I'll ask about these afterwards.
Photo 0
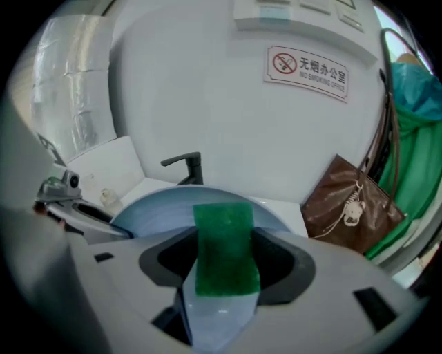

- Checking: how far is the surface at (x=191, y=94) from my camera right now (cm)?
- 26.9 cm.
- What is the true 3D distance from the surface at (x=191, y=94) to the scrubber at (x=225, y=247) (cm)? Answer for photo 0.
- 38.4 cm.
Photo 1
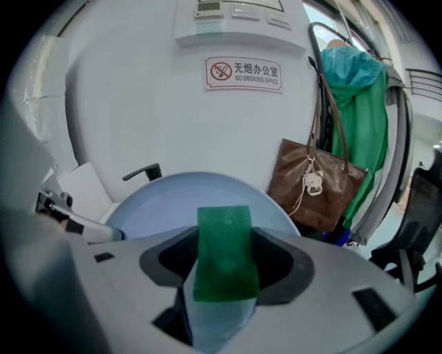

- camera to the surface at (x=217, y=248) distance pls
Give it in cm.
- 9.3 cm.
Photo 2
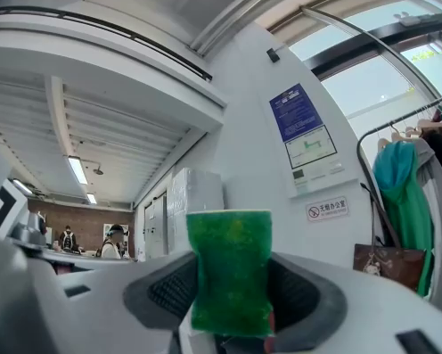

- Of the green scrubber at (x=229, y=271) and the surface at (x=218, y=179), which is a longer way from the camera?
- The surface at (x=218, y=179).
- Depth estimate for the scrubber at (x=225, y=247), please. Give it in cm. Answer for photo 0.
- 8.5 cm.
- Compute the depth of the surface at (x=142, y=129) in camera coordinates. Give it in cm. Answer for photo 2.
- 183.2 cm.
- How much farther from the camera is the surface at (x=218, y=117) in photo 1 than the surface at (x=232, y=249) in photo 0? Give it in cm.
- 21.5 cm.
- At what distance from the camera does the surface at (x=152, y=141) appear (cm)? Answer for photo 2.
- 213.1 cm.
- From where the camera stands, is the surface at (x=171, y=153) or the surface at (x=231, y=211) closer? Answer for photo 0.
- The surface at (x=231, y=211).
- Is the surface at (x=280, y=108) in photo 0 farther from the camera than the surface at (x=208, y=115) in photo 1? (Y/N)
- N.
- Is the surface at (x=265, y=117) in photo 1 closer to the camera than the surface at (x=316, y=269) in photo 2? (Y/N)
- N.
